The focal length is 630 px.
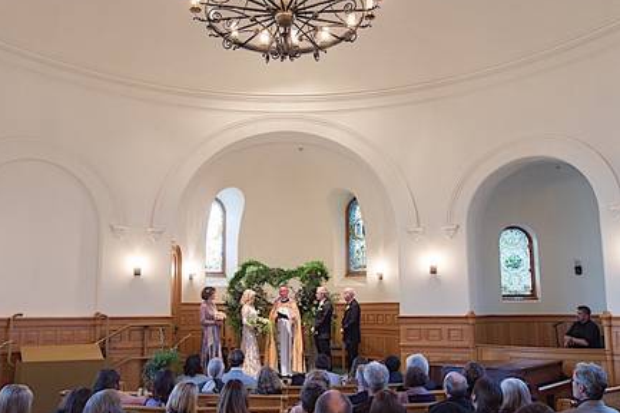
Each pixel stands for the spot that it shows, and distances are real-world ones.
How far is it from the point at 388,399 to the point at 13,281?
7.98 meters

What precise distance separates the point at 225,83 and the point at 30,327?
535 cm

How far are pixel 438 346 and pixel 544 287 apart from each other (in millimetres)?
3469

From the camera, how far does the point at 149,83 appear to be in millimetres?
11240

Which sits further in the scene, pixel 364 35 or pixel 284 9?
pixel 364 35

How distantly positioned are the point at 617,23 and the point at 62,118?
859cm

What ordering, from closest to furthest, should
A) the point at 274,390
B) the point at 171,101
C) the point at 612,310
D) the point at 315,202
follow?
the point at 274,390 < the point at 612,310 < the point at 171,101 < the point at 315,202

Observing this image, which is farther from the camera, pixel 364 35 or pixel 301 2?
pixel 364 35

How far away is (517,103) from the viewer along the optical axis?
34.8 ft

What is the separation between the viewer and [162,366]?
8.91m

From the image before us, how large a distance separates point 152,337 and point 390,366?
4.78 metres

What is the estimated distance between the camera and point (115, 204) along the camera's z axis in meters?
10.6

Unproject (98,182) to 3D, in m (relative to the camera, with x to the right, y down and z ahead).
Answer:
(-3.56, -0.38, 10.55)

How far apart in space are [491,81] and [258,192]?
589cm

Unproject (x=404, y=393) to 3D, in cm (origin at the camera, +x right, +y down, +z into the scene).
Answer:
(85, 170, 570)

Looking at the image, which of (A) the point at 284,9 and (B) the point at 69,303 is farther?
(B) the point at 69,303

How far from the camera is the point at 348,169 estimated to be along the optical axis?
14.0 metres

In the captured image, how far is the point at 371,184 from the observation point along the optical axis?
1314 cm

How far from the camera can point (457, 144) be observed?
11138mm

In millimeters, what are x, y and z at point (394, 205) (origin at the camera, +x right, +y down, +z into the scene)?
(1508, 12, 11498)

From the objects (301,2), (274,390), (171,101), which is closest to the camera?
(301,2)

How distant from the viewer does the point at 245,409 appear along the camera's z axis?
4536 millimetres

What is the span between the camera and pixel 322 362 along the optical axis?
432 inches
